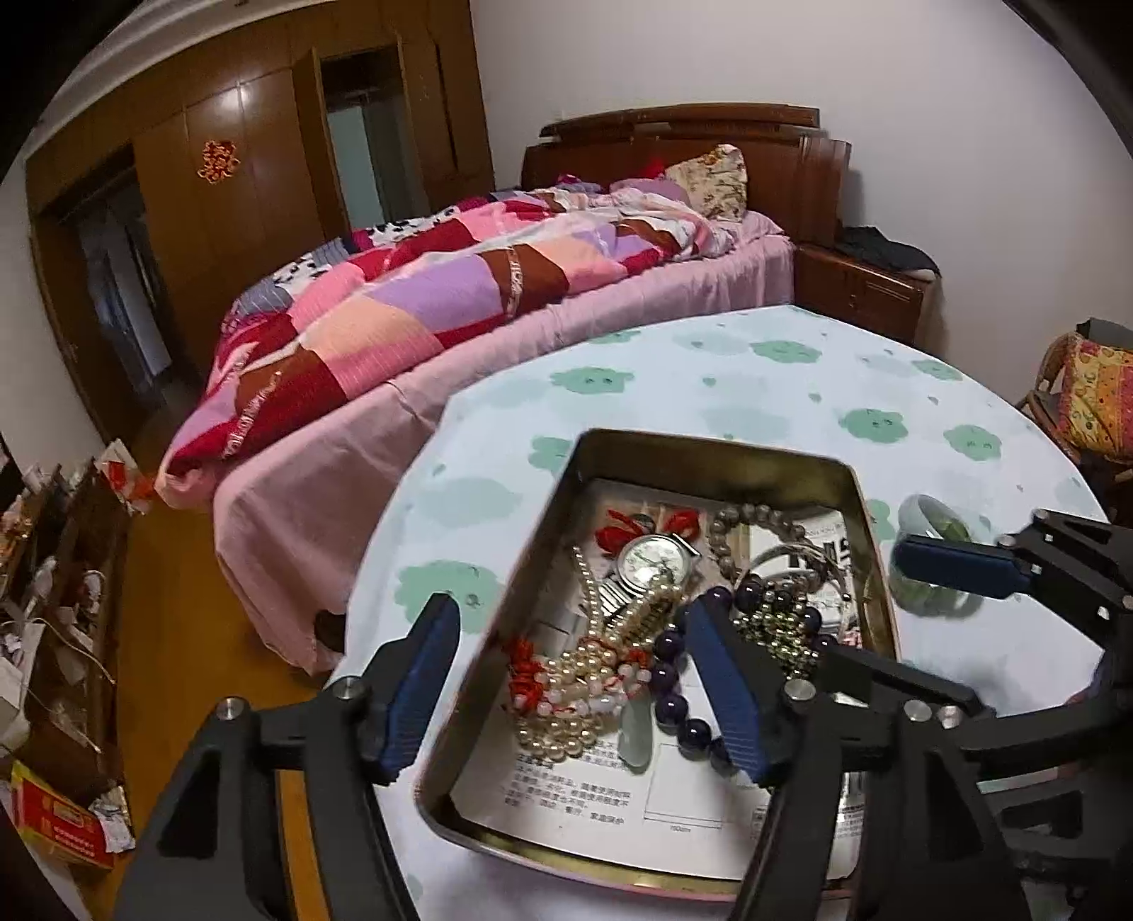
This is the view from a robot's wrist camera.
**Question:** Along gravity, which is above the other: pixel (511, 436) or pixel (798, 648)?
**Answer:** Pixel (798, 648) is higher.

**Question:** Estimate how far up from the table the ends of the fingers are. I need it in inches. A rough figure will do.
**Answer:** I'd estimate 2 in.

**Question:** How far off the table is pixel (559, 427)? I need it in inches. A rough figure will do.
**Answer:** It's 0 in up.

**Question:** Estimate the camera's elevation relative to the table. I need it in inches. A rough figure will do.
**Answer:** The camera is at 7 in.

